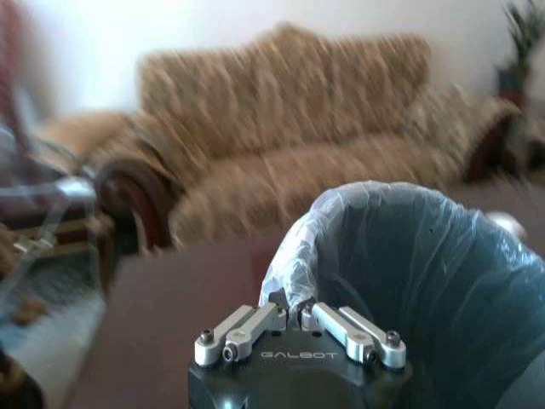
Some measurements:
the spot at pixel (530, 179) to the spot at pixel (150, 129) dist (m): 2.03
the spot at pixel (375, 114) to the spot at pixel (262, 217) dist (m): 1.09
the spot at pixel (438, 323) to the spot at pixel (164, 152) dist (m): 1.35
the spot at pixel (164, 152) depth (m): 1.39
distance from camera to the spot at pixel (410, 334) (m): 0.30
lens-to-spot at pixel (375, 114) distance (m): 1.94
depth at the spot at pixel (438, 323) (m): 0.29
